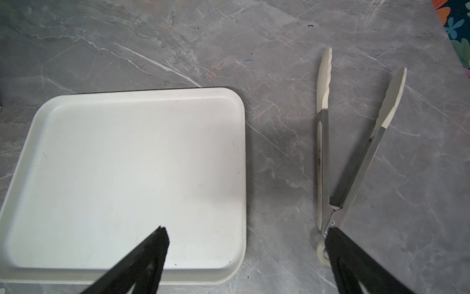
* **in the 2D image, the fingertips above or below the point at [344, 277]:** above
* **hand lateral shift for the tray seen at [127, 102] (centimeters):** left by 18
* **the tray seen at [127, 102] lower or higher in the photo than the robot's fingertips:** higher
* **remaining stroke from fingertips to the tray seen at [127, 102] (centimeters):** 19
